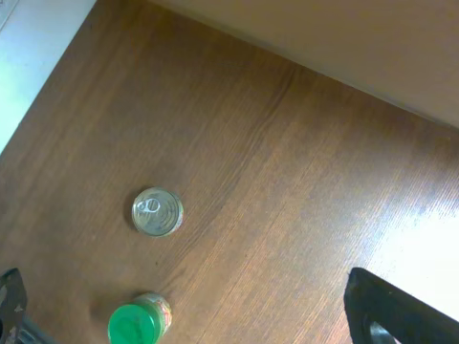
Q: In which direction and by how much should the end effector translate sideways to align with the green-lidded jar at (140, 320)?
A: left: 6.3 cm
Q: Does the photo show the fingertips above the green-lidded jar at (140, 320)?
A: yes
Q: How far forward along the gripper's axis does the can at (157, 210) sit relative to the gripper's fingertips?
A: 33.4 cm
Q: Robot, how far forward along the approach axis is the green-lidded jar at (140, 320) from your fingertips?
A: 21.0 cm
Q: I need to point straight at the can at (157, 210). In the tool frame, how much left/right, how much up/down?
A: left: 4.8 cm; down: 18.1 cm
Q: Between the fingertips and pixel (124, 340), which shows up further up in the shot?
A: the fingertips
